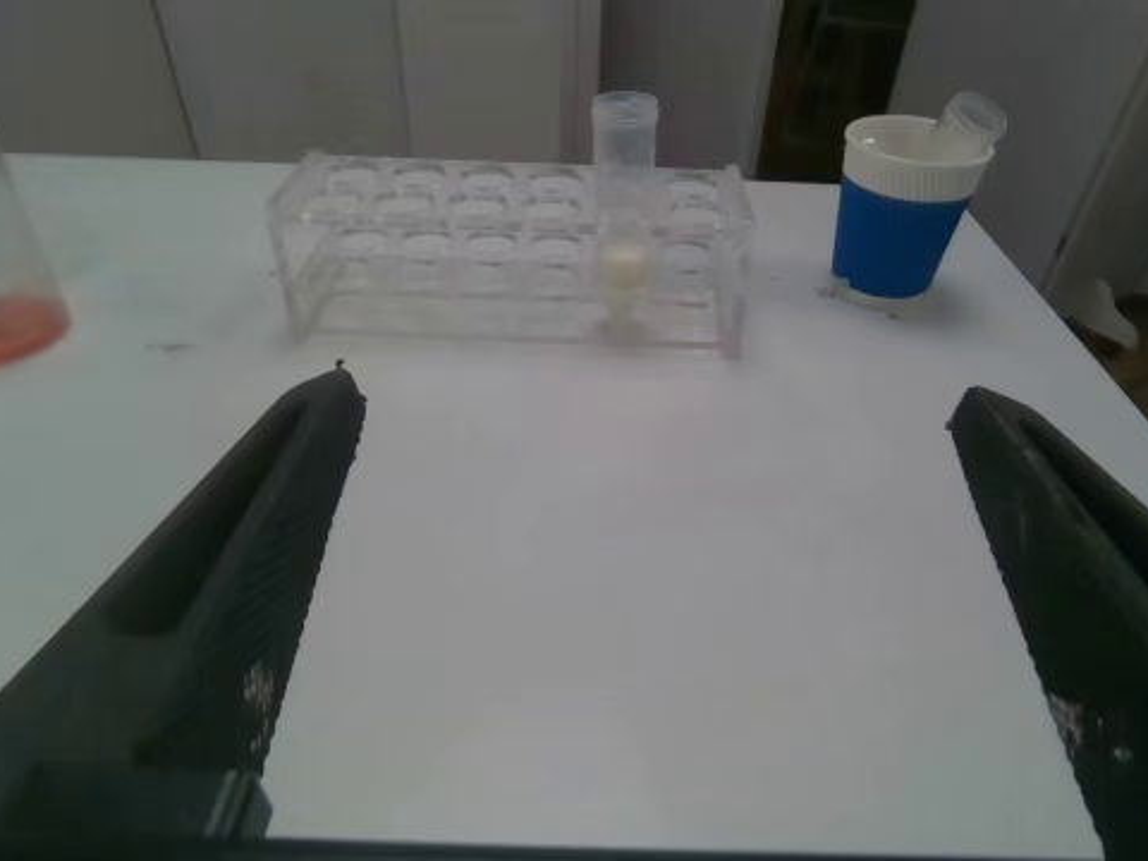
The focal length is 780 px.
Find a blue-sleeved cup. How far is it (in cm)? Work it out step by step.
Position in the image: (910, 175)
Opposite edges: (904, 298), (922, 117)
Apparent span = √((922 - 904)² + (298 - 117)²) = 182 px
True span ≈ 10.2 cm
Distance = focal length × true span / apparent span = 780 × 10.2 / 182 = 43.7 cm
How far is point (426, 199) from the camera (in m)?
0.413
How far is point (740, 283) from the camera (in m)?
0.392
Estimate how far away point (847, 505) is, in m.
0.330
